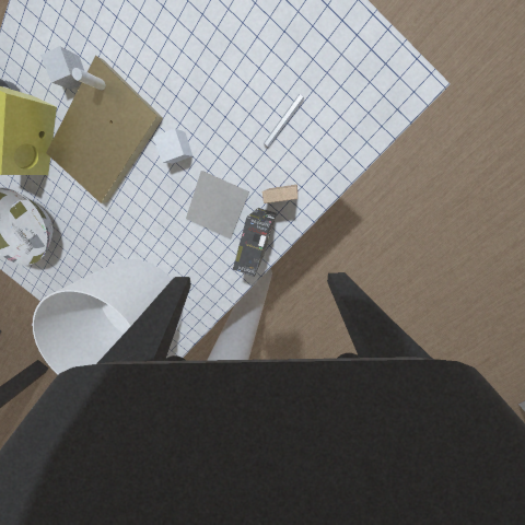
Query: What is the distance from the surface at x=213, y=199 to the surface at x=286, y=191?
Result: 5.3 inches.
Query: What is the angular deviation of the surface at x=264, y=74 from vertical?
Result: 90 degrees.
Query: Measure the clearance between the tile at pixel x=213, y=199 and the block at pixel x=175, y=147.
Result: 1.0 inches.
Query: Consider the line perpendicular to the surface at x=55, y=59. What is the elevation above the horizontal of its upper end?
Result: 90 degrees.
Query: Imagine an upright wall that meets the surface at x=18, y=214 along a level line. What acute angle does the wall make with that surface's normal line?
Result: 0 degrees.
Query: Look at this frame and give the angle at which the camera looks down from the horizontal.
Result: 70 degrees.
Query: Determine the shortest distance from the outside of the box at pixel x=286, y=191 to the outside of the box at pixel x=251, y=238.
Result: 0.7 inches.
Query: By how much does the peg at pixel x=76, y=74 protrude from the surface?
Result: 1.7 inches.
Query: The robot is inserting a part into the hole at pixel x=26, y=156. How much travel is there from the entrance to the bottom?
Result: 0.3 inches.
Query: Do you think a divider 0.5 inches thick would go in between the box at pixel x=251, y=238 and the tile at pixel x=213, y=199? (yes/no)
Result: Yes.
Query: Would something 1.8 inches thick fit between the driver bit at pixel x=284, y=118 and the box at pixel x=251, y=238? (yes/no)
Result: Yes.
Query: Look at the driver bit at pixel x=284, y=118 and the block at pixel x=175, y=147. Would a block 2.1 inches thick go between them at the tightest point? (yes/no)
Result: Yes.
